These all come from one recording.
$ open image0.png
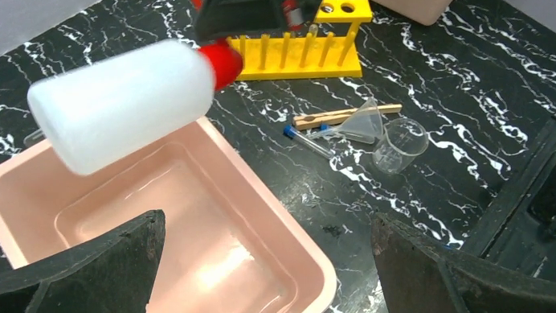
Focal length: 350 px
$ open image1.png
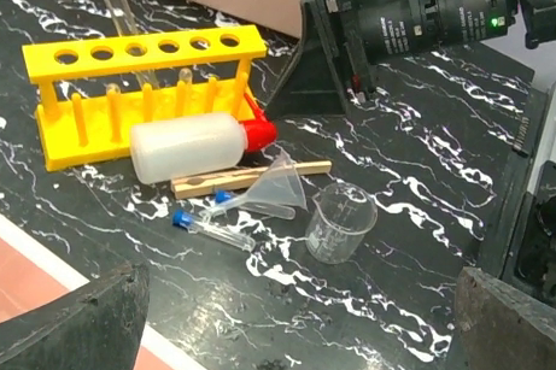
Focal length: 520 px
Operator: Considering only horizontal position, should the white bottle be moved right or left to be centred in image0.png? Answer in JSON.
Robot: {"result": "right"}
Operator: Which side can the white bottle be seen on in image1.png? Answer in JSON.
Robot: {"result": "left"}
